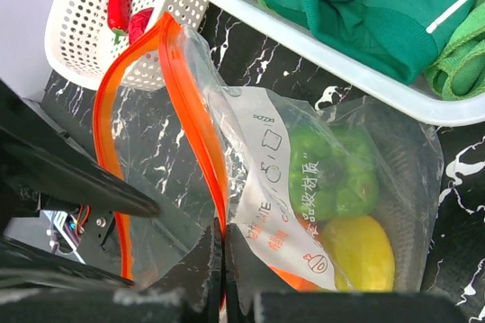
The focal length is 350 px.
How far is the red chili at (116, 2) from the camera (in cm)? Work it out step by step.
Actual size ≈ 3.2 cm
Opposite edges: (108, 1), (130, 4)
Apparent size = √((130 − 108)² + (4 − 1)²) = 22 px
Depth = focal length × actual size / apparent size = 350 × 3.2 / 22 = 50.9 cm
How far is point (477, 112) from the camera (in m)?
0.182
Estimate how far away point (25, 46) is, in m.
0.661
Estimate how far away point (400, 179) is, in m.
0.288
